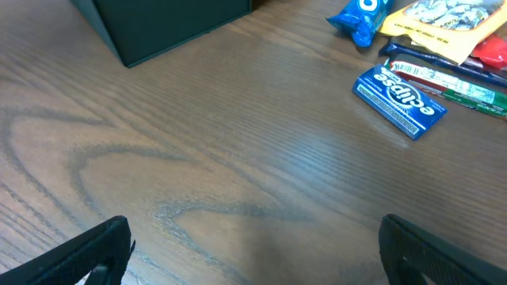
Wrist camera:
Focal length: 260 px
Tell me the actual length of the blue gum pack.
7.6 cm.
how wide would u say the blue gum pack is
3.8 cm.
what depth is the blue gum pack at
23.2 cm.
